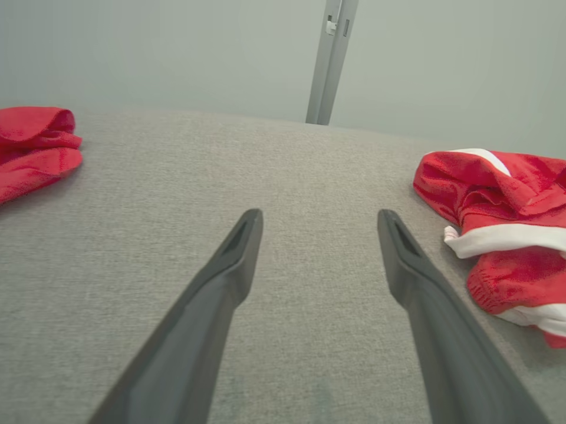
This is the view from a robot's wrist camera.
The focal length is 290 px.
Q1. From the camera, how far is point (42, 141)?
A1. 27.1 cm

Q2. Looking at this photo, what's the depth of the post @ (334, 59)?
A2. 68.3 cm

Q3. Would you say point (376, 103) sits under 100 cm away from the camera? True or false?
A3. true

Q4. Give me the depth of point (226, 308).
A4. 7.8 cm

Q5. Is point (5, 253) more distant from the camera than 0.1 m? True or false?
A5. true

